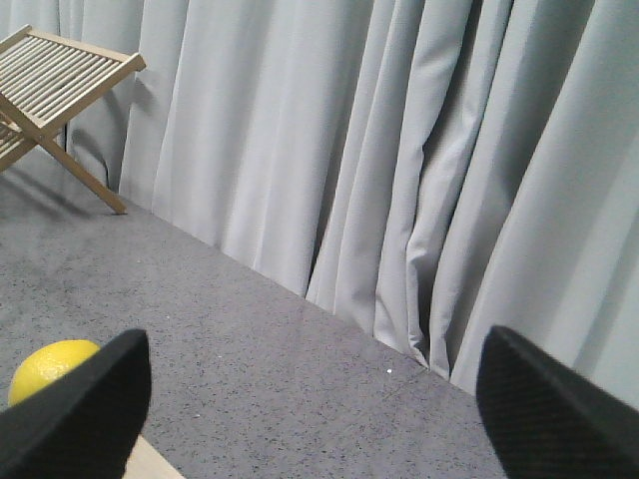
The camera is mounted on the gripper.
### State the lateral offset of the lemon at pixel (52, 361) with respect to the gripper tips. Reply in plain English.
The off-center distance of the lemon at pixel (52, 361) from the gripper centerline is 18.6 cm to the left.

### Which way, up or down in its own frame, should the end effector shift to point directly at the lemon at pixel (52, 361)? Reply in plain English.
For pointing at the lemon at pixel (52, 361), the required vertical shift in the gripper's frame is down.

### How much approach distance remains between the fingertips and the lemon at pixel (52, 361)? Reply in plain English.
Projected onto the approach axis, the distance from the fingertips to the lemon at pixel (52, 361) comes to 19.3 cm.

